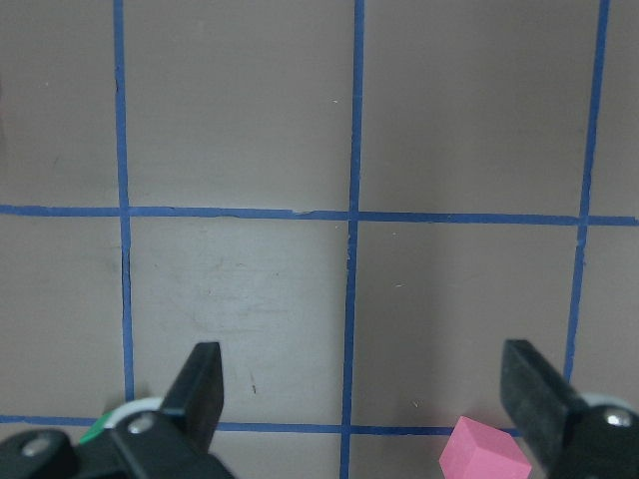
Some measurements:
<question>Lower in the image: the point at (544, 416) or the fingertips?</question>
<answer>the point at (544, 416)</answer>
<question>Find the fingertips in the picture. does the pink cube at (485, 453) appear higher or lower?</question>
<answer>lower</answer>
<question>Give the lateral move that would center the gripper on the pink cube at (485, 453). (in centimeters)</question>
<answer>13.5 cm to the right</answer>
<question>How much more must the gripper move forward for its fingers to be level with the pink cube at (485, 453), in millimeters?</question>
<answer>252 mm</answer>
